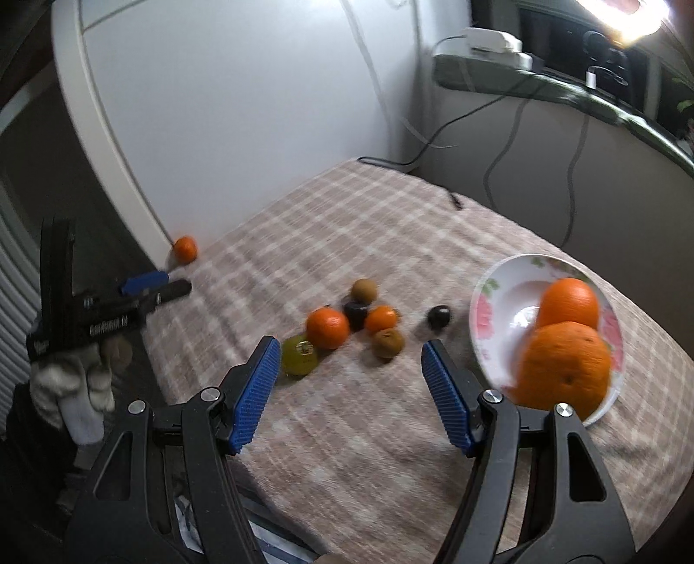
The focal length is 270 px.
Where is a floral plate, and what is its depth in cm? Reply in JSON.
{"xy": [504, 302], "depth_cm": 22.2}
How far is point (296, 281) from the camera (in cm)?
29.1
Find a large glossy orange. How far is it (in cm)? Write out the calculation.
Position in the image: (326, 326)
Opposite edges: (306, 328), (349, 328)
Span in the image = 349 − 306 = 43 px
Physical span ≈ 3.6 cm
Depth = focal length × physical span / span in the image = 270 × 3.6 / 43 = 22.6 cm
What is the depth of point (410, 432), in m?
0.174
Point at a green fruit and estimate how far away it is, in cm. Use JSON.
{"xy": [299, 357], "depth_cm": 20.7}
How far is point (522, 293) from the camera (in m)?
0.227
